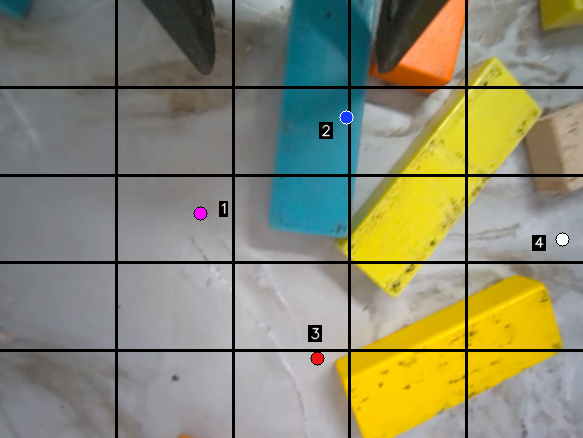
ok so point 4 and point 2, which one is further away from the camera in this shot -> Point 4
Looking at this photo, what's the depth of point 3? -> 12.0 cm
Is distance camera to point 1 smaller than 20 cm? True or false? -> True
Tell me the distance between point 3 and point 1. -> 7.4 cm
